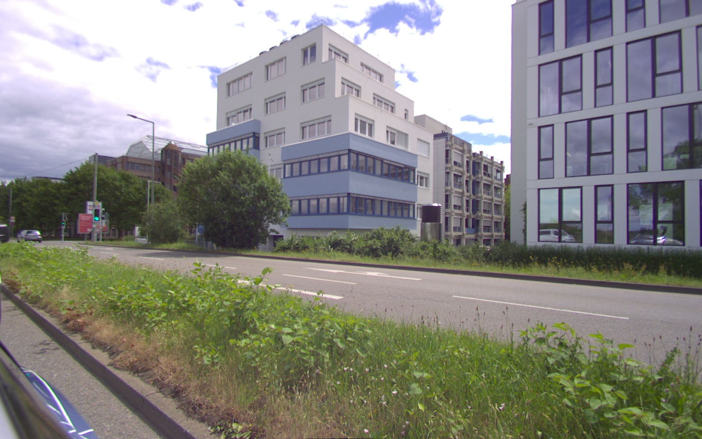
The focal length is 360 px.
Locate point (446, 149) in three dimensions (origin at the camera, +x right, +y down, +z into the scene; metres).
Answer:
(16.14, -10.67, 58.09)

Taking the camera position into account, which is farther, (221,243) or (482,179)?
(482,179)

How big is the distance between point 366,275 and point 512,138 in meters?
21.6

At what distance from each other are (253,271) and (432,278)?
19.7ft

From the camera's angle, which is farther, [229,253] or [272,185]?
[272,185]

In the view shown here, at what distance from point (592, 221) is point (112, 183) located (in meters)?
72.9

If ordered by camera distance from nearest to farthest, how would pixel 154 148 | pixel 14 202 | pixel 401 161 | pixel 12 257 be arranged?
pixel 12 257 → pixel 154 148 → pixel 401 161 → pixel 14 202

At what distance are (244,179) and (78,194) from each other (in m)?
61.8

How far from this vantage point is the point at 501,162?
7774 cm

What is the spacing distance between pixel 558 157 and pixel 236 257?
59.8 feet

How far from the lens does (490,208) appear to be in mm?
72721

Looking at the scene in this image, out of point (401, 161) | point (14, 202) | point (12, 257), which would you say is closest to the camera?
point (12, 257)

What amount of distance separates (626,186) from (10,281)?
23.8 meters

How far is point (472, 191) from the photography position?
68366 mm

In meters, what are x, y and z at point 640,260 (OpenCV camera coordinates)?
(13.67, 1.91, 16.89)

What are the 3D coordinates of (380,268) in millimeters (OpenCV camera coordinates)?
(1271, 1764, 13208)

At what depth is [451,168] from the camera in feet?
191

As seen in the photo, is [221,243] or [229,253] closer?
[229,253]

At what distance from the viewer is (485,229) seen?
71.6 metres

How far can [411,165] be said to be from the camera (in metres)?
38.7

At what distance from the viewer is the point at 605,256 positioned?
17.7 m

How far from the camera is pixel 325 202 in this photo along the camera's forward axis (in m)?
34.0

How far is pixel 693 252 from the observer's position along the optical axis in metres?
16.3
